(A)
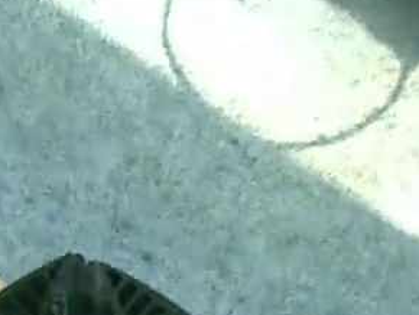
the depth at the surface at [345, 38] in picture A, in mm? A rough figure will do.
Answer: ~256mm.
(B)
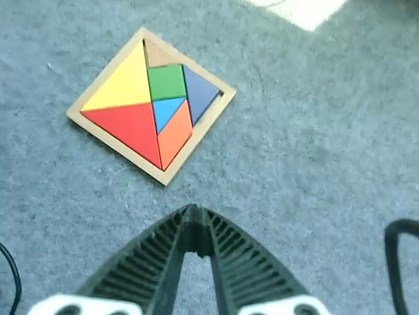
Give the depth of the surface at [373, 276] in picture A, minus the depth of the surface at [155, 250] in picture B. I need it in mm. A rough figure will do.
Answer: 152mm.
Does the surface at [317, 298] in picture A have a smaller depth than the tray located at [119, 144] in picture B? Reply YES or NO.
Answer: YES.
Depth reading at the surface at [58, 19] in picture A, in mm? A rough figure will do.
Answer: ~234mm.
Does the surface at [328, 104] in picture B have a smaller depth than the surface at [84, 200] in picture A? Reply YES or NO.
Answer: NO.
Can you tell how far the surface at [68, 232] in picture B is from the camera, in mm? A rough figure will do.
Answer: ~274mm.
